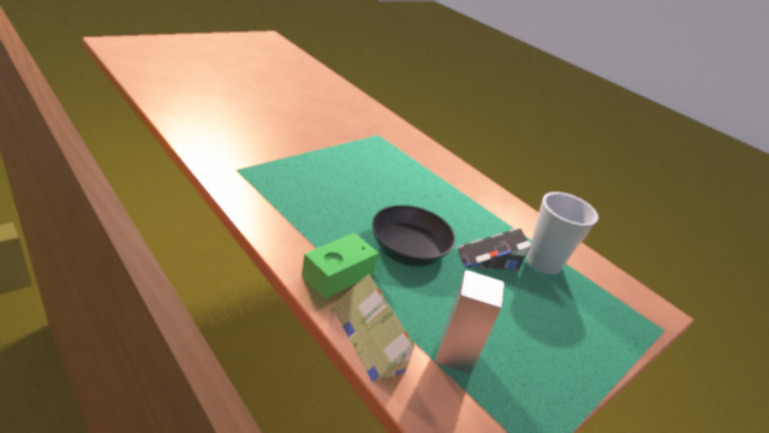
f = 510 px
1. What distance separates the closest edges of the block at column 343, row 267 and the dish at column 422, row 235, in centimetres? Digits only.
3.1
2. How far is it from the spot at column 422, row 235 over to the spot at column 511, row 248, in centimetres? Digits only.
14.1
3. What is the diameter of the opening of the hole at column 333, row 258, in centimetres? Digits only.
2.6
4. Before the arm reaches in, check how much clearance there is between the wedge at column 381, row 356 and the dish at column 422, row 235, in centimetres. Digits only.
8.4
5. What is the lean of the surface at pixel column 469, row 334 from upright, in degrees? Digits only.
0
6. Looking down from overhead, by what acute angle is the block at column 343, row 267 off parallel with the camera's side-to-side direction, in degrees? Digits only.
44
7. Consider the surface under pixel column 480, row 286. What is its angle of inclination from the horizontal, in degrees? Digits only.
0
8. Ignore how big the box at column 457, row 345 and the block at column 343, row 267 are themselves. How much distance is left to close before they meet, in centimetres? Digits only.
13.6
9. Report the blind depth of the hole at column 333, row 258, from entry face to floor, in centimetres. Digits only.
0.5
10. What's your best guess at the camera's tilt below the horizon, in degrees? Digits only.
35
